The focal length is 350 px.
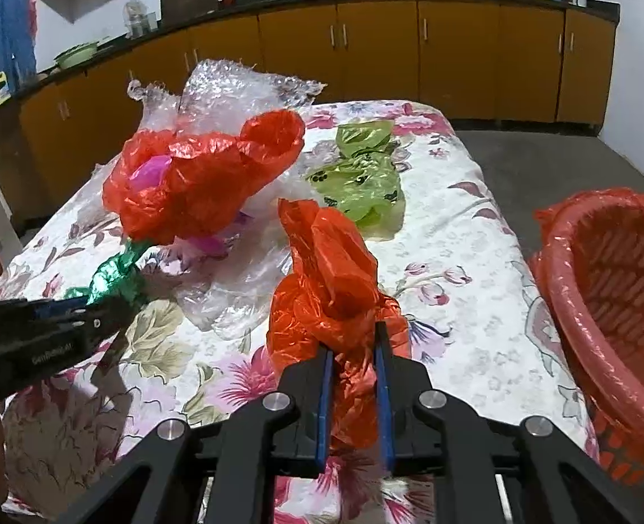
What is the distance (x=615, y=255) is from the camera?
0.875ft

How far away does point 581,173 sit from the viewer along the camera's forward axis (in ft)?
3.92

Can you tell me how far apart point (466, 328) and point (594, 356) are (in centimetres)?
7.9

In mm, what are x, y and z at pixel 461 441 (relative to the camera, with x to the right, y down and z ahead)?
(27, 37, 59)

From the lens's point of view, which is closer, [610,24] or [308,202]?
[308,202]

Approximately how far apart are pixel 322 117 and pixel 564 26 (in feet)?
5.49

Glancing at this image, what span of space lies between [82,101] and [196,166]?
206.8cm

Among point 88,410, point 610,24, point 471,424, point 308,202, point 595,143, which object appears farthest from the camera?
point 595,143

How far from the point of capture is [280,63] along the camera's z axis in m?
1.46

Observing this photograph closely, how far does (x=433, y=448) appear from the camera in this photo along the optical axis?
63 mm

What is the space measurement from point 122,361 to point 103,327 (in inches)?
0.98

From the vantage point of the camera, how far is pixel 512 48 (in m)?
1.26

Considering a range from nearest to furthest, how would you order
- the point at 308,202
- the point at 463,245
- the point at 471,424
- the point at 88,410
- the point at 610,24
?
the point at 471,424, the point at 308,202, the point at 88,410, the point at 463,245, the point at 610,24

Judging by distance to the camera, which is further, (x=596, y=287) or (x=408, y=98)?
(x=408, y=98)

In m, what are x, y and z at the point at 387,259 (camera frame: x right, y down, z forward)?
(0.043, -0.002, 0.227)

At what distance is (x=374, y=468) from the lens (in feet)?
0.42

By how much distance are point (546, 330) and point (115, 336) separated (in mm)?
272

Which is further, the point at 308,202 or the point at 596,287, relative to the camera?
the point at 596,287

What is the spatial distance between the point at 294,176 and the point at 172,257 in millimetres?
122

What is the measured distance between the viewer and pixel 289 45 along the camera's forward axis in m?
1.40

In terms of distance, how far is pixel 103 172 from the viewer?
1.546 feet

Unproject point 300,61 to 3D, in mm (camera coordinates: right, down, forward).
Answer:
(-122, -951, 1450)

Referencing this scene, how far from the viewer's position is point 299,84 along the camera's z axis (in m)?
0.30
